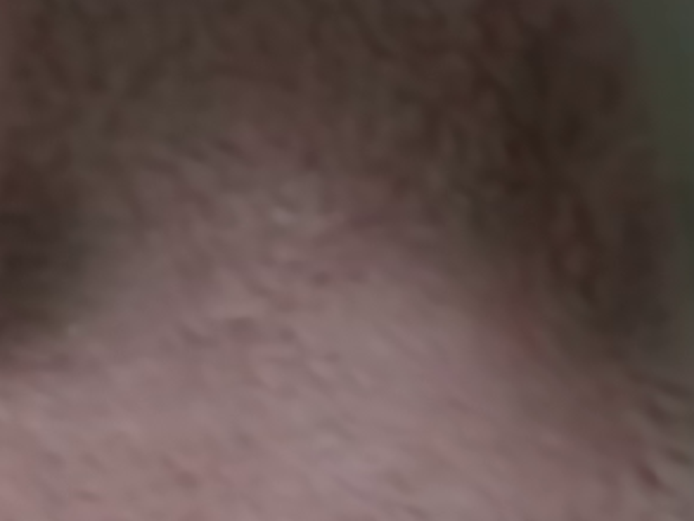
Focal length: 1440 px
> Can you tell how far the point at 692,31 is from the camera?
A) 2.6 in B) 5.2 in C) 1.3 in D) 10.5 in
B
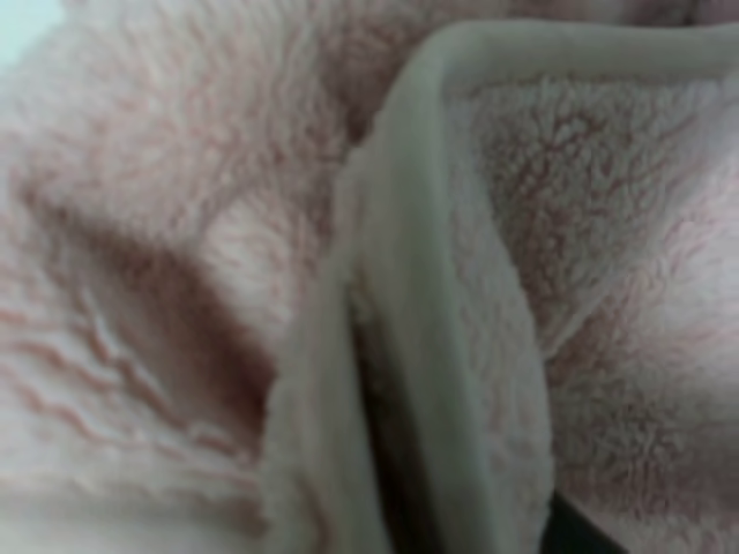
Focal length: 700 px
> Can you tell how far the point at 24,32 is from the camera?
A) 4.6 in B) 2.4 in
A
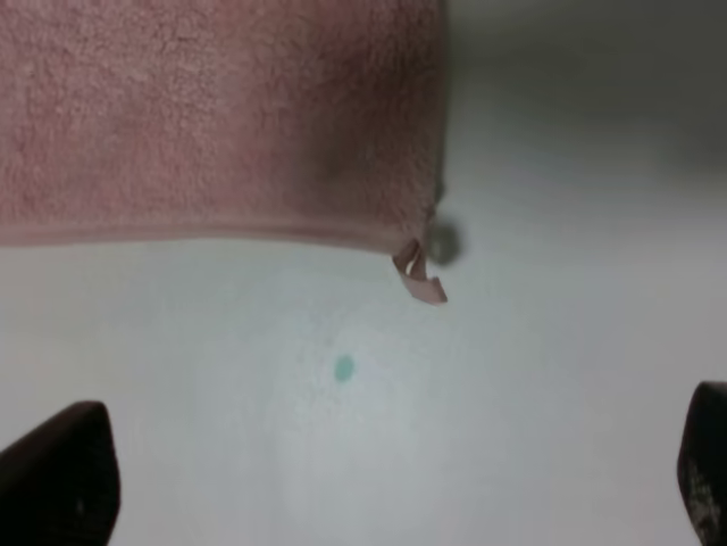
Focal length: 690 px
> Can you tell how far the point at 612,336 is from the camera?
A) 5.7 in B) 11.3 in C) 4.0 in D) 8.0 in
D
